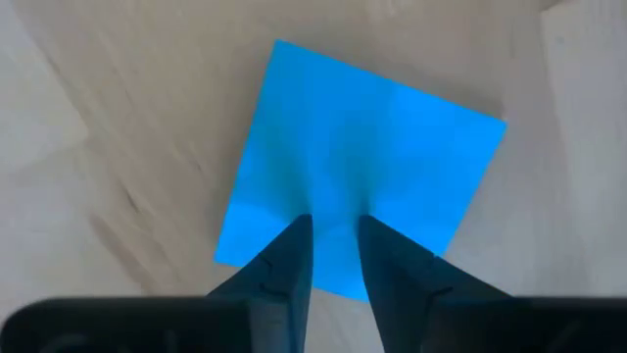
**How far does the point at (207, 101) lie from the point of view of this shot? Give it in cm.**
It's roughly 9.2 centimetres from the lens.

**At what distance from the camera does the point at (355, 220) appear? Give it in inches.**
Its depth is about 3.7 inches.

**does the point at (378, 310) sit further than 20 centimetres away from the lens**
no

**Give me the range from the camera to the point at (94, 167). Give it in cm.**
Somewhere near 9.7 centimetres.

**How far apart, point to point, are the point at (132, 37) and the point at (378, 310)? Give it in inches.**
roughly 4.0 inches

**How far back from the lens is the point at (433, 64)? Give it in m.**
0.089 metres, roughly.

